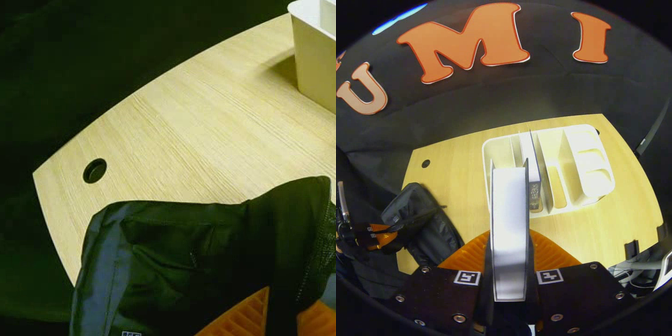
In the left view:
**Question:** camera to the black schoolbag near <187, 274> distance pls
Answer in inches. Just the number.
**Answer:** 12.0

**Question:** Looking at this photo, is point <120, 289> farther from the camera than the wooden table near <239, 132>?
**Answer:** No.

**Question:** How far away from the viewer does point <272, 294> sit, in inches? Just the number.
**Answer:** 4.7

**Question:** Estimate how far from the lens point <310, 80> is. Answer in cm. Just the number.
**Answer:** 41.8

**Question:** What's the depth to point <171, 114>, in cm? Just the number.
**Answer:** 55.2

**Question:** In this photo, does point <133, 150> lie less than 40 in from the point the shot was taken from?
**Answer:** Yes.

